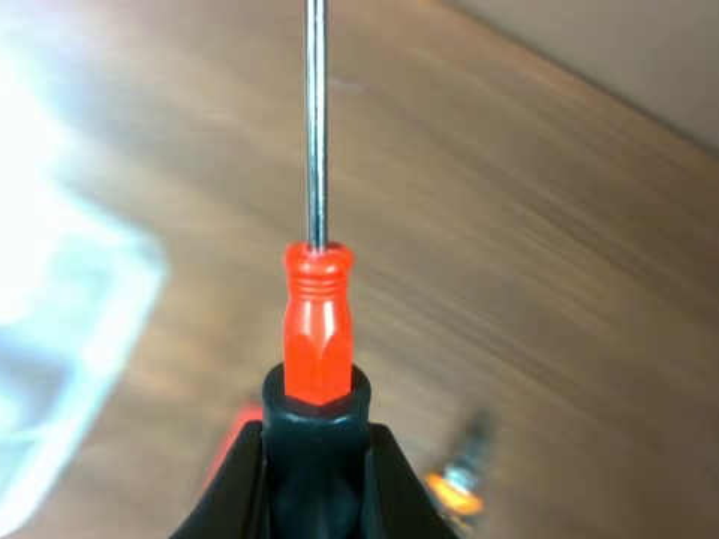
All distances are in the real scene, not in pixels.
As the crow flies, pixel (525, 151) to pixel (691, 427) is 27.8 cm.
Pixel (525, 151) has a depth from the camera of 41.9 cm.
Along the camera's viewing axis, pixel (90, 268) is 34.6 cm out.
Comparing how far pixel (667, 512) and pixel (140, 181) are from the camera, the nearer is pixel (140, 181).
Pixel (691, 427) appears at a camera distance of 44.2 cm.
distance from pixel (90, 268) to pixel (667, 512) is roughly 51.4 cm
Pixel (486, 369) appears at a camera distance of 40.6 cm.
